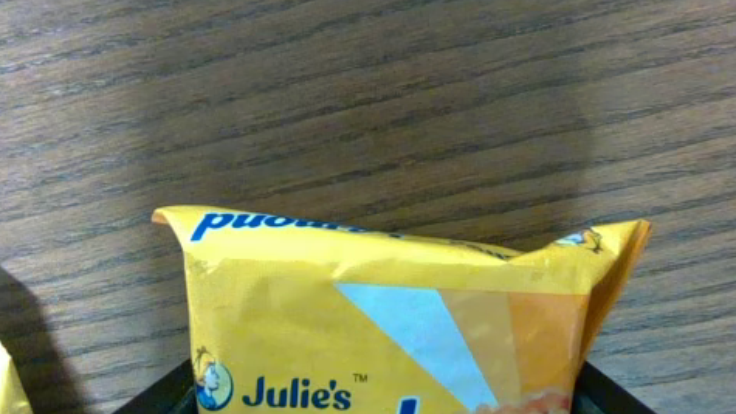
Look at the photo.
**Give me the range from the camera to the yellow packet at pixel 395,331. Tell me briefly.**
The estimated depth of the yellow packet at pixel 395,331 from the camera is 0.071m.

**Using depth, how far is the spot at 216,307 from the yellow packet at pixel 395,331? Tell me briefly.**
From the spot at 216,307 to the yellow packet at pixel 395,331 it is 0.025m.

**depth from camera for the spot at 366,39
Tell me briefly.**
From the lens, the spot at 366,39 is about 0.087m away.

